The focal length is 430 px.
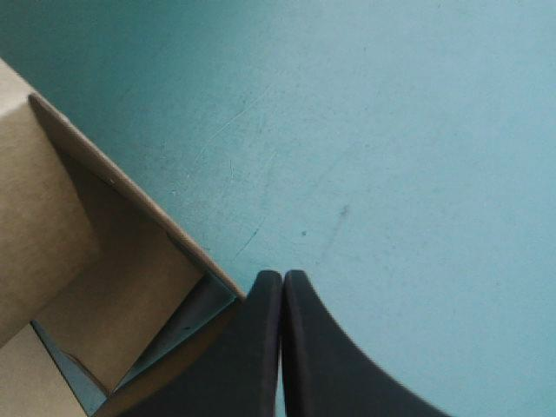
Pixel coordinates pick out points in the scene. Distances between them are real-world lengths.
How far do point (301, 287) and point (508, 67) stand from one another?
0.367 m

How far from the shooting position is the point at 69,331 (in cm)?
28.9

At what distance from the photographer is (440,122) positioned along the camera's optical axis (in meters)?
0.363

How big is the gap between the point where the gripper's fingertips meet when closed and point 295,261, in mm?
200

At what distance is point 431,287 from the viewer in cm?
33.1

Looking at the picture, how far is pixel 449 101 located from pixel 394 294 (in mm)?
171

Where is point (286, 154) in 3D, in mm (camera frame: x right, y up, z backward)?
(7, 27, -339)

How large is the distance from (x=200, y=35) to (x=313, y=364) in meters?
0.326

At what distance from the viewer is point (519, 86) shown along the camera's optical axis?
381mm

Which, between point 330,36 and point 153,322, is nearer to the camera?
point 153,322

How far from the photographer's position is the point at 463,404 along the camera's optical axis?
0.315 meters

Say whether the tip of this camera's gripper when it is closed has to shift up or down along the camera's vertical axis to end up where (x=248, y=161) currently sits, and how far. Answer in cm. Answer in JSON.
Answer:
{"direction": "up", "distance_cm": 5.3}

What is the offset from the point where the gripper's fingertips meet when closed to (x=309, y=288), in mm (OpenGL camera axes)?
(7, 7, 16)

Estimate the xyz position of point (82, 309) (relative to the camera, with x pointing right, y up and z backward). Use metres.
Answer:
(-0.131, -0.082, -0.293)

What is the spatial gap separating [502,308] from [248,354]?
320mm

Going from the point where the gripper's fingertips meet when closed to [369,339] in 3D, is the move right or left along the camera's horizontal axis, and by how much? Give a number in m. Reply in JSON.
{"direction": "right", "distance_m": 0.066}

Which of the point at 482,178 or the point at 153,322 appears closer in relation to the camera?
the point at 153,322

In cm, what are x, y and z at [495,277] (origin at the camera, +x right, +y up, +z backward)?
(17.1, -7.0, -33.9)

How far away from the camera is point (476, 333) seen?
328 mm

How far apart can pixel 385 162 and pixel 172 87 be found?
0.591 feet

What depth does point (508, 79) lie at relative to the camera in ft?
1.252

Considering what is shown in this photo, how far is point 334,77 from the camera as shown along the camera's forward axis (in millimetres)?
360

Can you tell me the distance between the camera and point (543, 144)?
371mm

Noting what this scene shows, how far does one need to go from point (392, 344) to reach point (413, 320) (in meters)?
0.025
